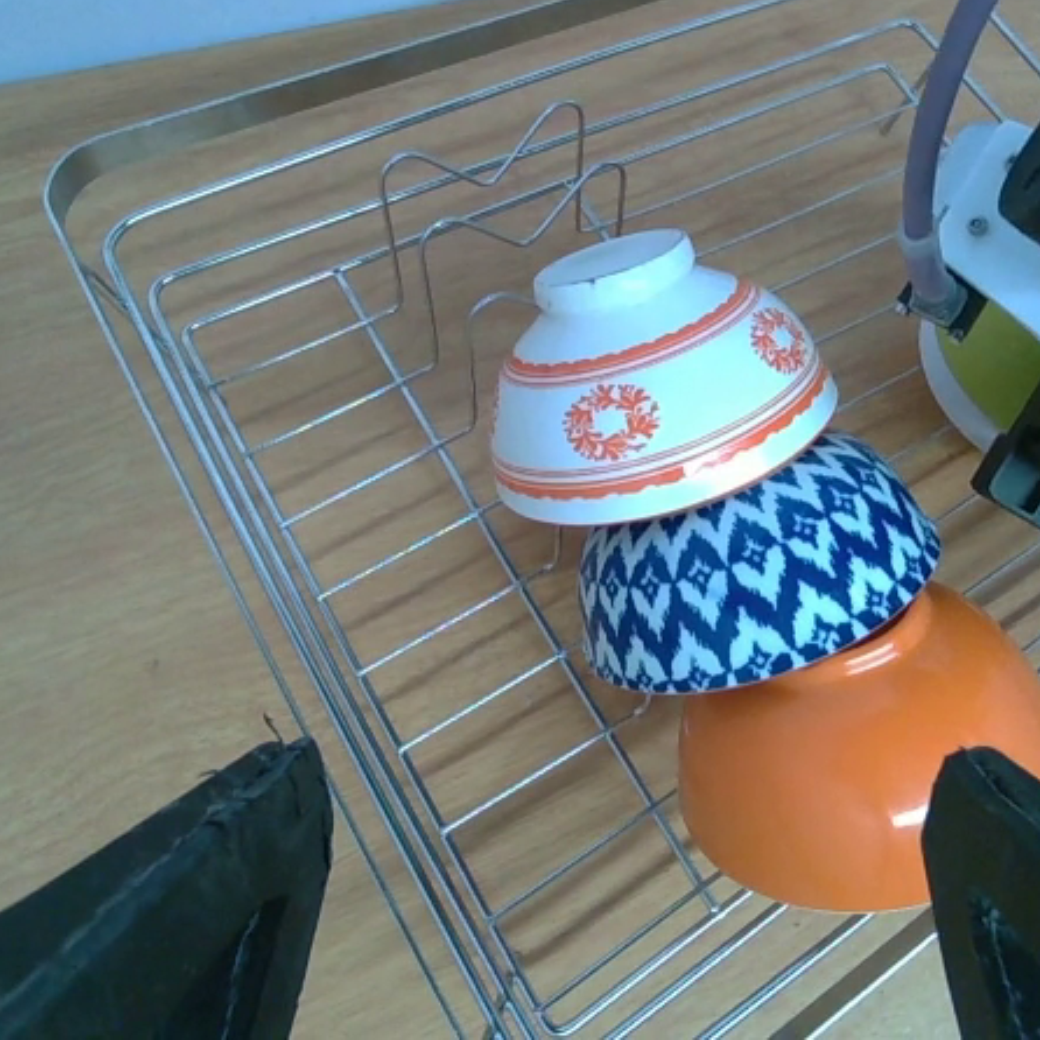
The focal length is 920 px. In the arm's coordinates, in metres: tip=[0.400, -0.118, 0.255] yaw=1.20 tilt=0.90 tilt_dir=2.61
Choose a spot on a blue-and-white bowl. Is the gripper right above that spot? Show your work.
Blue-and-white bowl: at (724, 595)
Spot straight below the gripper: (490, 865)
Offset right in the image: about 0.050 m
Offset up in the image: about 0.062 m
Image right, in the arm's axes = (cos(yaw), sin(yaw)) = (cos(1.20), sin(1.20)) = (0.362, 0.932)
Image up, in the arm's axes = (-sin(yaw), cos(yaw)) = (-0.932, 0.362)
Move = offset right * image right + offset up * image up = 0.050 * (0.362, 0.932) + 0.062 * (-0.932, 0.362) = (-0.040, 0.069) m
New position = tip + move = (0.400, -0.118) + (-0.040, 0.069) = (0.360, -0.049) m
Length of the move = sqrt((-0.040)^2 + 0.069^2) = 0.080 m
Lined up (within 0.02 m)? 0.080 >= 0.02, so no
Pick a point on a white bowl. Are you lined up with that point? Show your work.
White bowl: at (665, 385)
Spot straight below the gripper: (490, 865)
Offset right in the image: about 0.030 m
Offset up in the image: about 0.113 m
Image right, in the arm's axes = (cos(yaw), sin(yaw)) = (cos(1.20), sin(1.20)) = (0.362, 0.932)
Image up, in the arm's axes = (-sin(yaw), cos(yaw)) = (-0.932, 0.362)
Move = offset right * image right + offset up * image up = 0.030 * (0.362, 0.932) + 0.113 * (-0.932, 0.362) = (-0.094, 0.069) m
New position = tip + move = (0.400, -0.118) + (-0.094, 0.069) = (0.306, -0.049) m
Length of the move = sqrt((-0.094)^2 + 0.069^2) = 0.117 m
Lined up (within 0.02 m)? 0.117 >= 0.02, so no
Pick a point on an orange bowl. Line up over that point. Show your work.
Orange bowl: at (805, 766)
Spot straight below the gripper: (490, 865)
Offset right in the image: about 0.072 m
Offset up in the image: about 0.022 m
Image right, in the arm's axes = (cos(yaw), sin(yaw)) = (cos(1.20), sin(1.20)) = (0.362, 0.932)
Image up, in the arm's axes = (-sin(yaw), cos(yaw)) = (-0.932, 0.362)
Move = offset right * image right + offset up * image up = 0.072 * (0.362, 0.932) + 0.022 * (-0.932, 0.362) = (0.006, 0.075) m
New position = tip + move = (0.400, -0.118) + (0.006, 0.075) = (0.406, -0.043) m
Length of the move = sqrt(0.006^2 + 0.075^2) = 0.075 m
Already lined up (within 0.02 m)? 0.075 >= 0.02, so no
